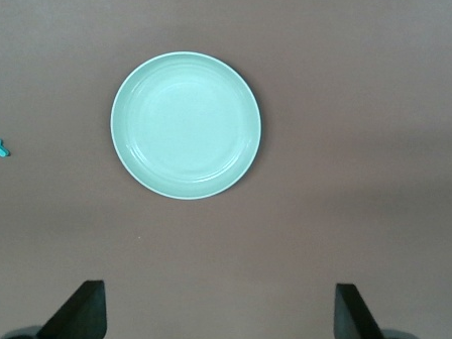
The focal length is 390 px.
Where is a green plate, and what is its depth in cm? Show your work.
Pixel: (187, 125)
Opposite edges: (110, 125), (261, 125)
Apparent size = 261 - 110 = 151 px
Real size ~ 20.1 cm
Depth = focal length * real size / apparent size = 390 * 20.1 / 151 = 51.9 cm
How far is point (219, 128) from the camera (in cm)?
53.5
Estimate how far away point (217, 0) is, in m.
0.503
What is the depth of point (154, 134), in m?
0.537
